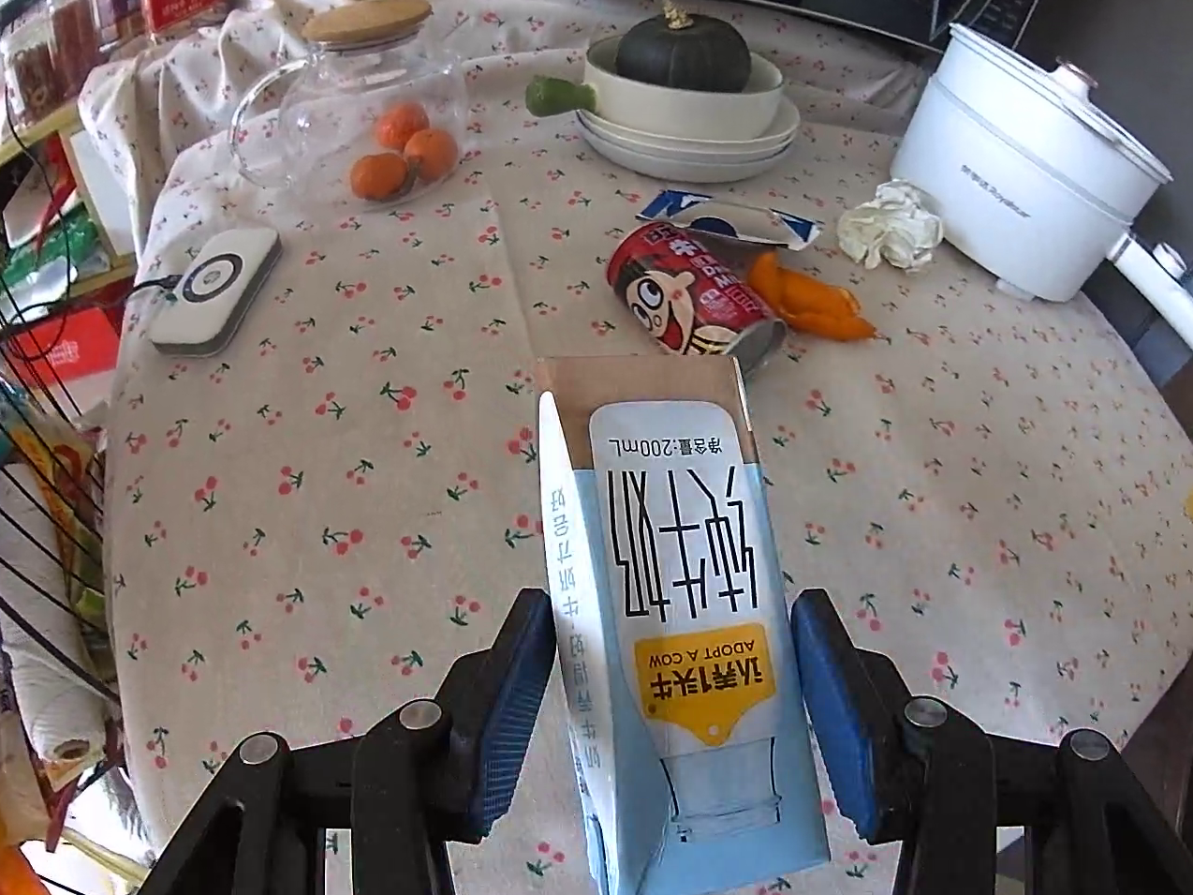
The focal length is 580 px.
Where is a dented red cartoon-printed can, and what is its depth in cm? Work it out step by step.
Position in the image: (691, 304)
Opposite edges: (655, 339), (726, 266)
Span in the image = √((726 - 655)² + (339 - 266)²) = 102 px
Physical span ≈ 5.0 cm
Distance = focal length × physical span / span in the image = 580 × 5.0 / 102 = 28.4 cm
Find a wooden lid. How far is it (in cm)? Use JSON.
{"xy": [368, 20], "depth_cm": 23.6}
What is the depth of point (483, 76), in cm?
38.4
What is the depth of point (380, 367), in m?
0.25
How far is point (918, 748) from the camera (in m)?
0.07
